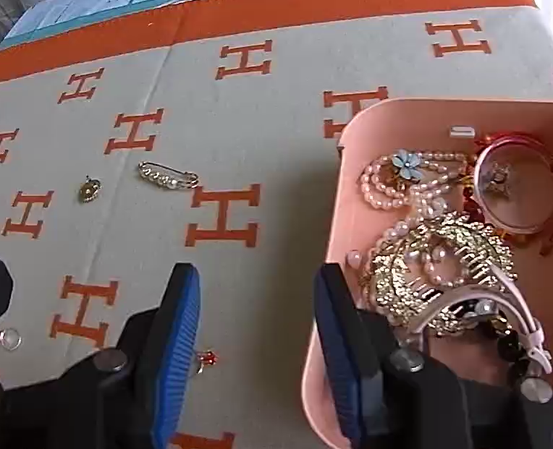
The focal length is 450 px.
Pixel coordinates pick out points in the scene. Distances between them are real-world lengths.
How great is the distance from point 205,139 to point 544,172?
22.6cm

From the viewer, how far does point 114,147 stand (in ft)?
1.080

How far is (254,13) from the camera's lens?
0.378m

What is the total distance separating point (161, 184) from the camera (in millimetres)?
296

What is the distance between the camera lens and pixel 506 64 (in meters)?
0.276

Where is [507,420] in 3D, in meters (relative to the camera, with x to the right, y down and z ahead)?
(0.043, 0.038, 0.069)

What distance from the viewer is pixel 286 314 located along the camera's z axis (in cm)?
23.1

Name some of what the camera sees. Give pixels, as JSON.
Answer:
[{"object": "red bangle", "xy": [519, 178]}, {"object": "pink ring stone", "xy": [208, 358]}]

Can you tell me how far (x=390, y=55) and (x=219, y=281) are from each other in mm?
206

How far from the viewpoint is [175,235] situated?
0.273 m

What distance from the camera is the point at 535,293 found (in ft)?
0.644

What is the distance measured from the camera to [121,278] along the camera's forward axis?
266 mm

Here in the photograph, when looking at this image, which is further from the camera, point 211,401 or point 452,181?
point 452,181

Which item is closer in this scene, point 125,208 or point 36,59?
point 125,208

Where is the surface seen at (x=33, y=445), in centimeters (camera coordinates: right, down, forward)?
(-4.5, 4.4, 6.8)

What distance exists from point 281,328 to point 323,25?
0.828 ft

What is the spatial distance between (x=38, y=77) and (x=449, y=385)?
1.643ft

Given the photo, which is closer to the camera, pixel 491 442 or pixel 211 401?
pixel 491 442
